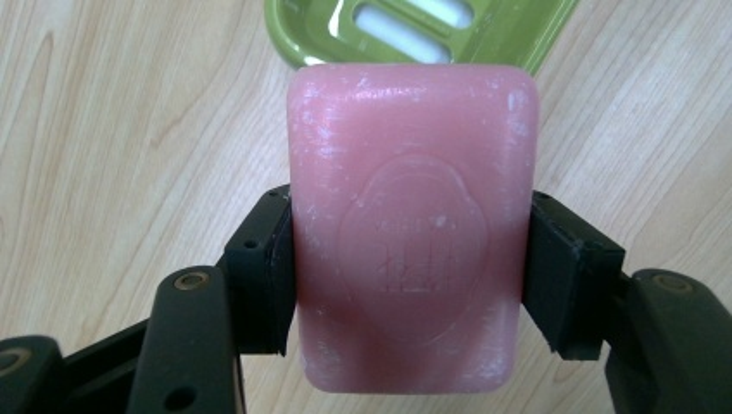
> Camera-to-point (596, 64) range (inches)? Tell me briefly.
Seen from the camera, point (596, 64) lies at a depth of 6.2 in.
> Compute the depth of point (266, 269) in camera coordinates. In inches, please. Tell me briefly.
Along the camera's viewing axis, point (266, 269) is 2.8 in out.
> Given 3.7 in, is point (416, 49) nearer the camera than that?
No.
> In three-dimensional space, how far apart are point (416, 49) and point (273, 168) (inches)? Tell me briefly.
The distance from point (416, 49) to point (273, 168) is 3.1 in.
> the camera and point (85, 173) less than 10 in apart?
Yes.
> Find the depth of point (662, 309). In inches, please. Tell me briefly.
Along the camera's viewing axis, point (662, 309) is 2.4 in out.
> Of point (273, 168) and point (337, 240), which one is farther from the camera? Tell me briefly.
Of the two, point (337, 240) and point (273, 168), the farther is point (273, 168).
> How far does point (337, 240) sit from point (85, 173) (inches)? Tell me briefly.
Measured point to point, point (85, 173) and point (337, 240) are 6.2 in apart.
